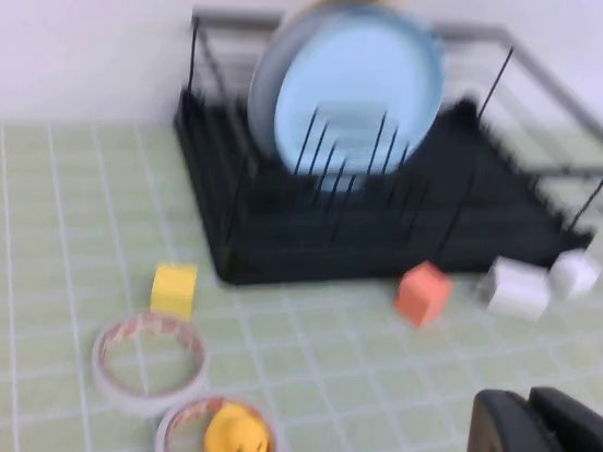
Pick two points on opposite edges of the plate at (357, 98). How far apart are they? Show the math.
True size: about 17.8 cm
Edges: (280, 91), (441, 91)
Apparent size = 441 - 280 = 161 px
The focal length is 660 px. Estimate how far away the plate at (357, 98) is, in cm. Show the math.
Distance from the camera = focal length * true size / apparent size = 660 * 17.8 / 161 = 73.0 cm
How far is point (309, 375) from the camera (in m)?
0.564
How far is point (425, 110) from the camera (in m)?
0.728
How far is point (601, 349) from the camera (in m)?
0.657
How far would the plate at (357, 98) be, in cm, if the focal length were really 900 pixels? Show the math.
Distance from the camera = focal length * true size / apparent size = 900 * 17.8 / 161 = 99.5 cm
